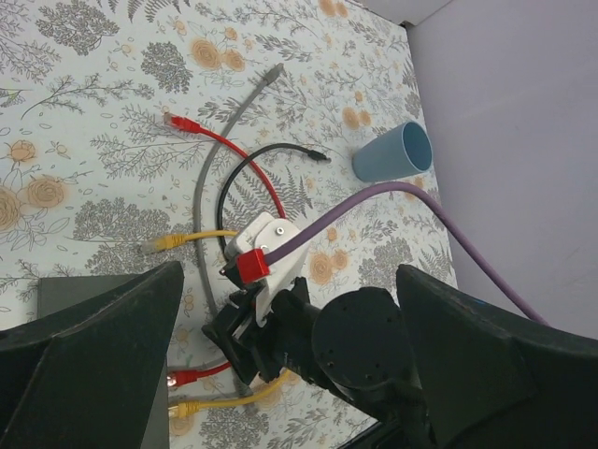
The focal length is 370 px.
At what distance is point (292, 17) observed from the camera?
0.566m

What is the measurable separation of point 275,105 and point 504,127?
47.4cm

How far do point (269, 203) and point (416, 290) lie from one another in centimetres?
35.9

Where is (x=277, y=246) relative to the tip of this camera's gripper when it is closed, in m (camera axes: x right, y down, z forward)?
(-0.008, -0.005, 0.110)

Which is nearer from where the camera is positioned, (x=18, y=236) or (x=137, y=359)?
(x=137, y=359)

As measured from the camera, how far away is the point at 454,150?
0.775 m

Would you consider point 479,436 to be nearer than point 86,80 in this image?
Yes

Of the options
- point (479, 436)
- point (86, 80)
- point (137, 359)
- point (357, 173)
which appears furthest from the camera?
point (357, 173)

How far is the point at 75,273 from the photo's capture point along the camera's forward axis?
324 millimetres

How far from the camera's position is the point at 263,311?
280mm

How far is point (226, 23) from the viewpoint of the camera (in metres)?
0.480

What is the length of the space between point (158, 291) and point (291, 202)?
1.249 ft

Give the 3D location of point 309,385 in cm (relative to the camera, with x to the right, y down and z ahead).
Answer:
(2.3, 20.1, 46.6)

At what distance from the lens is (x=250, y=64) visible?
494 millimetres

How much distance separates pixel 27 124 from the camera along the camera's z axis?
0.320 m

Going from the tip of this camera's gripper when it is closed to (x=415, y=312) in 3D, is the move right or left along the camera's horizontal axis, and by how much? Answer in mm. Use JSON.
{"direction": "right", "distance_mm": 44}

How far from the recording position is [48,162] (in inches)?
12.79

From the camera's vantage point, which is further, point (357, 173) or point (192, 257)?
point (357, 173)

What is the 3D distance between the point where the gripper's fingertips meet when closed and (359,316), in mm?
84

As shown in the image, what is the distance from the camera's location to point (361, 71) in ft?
2.148

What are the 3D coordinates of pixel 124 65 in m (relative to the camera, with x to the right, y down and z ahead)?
(-0.177, -0.171, 0.384)

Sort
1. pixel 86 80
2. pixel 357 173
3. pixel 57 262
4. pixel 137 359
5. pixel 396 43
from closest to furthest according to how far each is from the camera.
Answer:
pixel 137 359
pixel 57 262
pixel 86 80
pixel 357 173
pixel 396 43

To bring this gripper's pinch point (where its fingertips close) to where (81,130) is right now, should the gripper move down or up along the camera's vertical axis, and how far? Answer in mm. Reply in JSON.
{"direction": "up", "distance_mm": 111}

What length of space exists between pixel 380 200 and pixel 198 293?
0.363 meters

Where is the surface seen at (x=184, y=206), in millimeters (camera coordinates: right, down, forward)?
(-117, -24, 401)

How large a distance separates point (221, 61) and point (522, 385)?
48.3cm

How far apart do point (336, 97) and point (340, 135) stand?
0.212 feet
